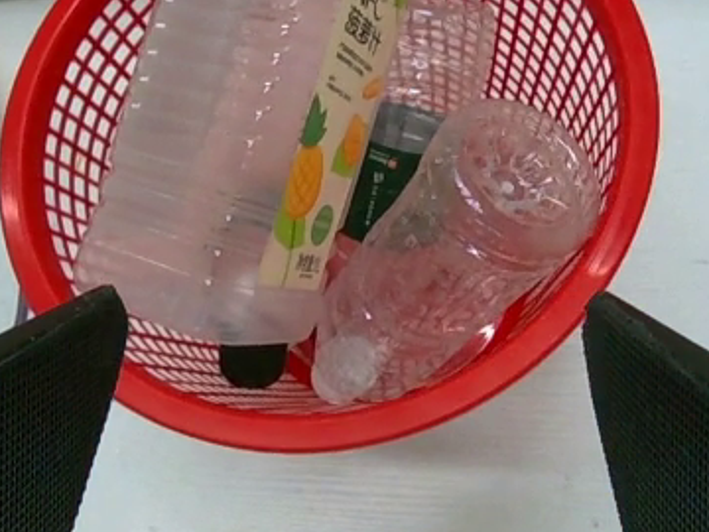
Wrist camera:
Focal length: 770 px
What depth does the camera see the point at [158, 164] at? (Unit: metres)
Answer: around 0.277 metres
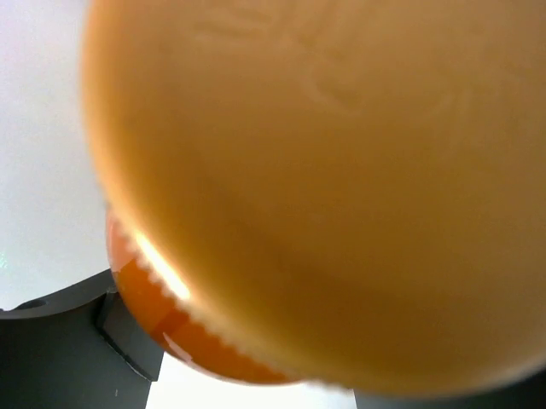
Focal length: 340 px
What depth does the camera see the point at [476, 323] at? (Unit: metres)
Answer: around 0.032 metres
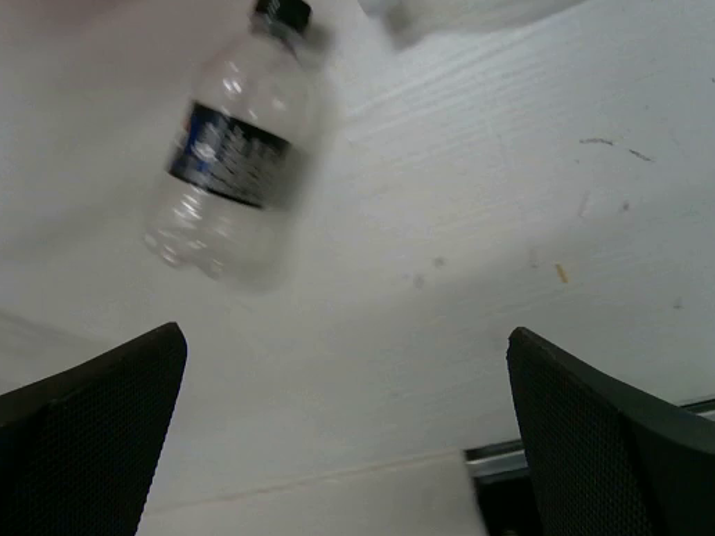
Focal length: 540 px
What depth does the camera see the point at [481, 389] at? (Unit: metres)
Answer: around 0.299 metres
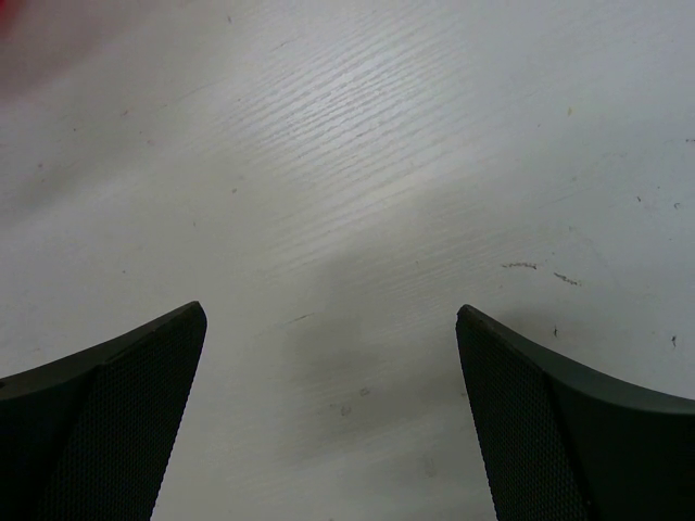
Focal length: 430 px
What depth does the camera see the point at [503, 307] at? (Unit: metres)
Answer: around 0.205 metres
